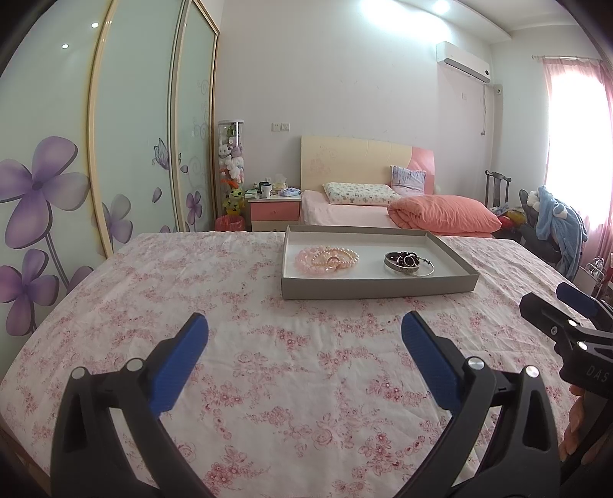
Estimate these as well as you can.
| Euclidean distance the surface at (367, 179) to the surface at (436, 183) (m) | 0.93 |
| Euclidean distance the surface at (392, 198) to the surface at (242, 81) (m) | 1.83 |
| Euclidean distance the surface at (375, 80) to the surface at (264, 372) (m) | 2.63 |
